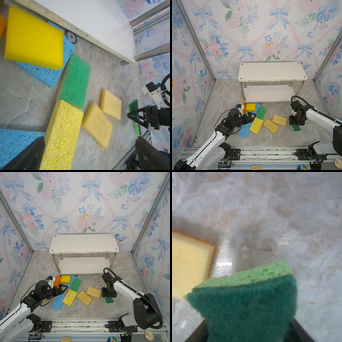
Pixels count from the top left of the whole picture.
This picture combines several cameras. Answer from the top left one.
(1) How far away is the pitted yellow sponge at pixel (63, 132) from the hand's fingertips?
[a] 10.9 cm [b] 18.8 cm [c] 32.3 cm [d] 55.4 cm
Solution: a
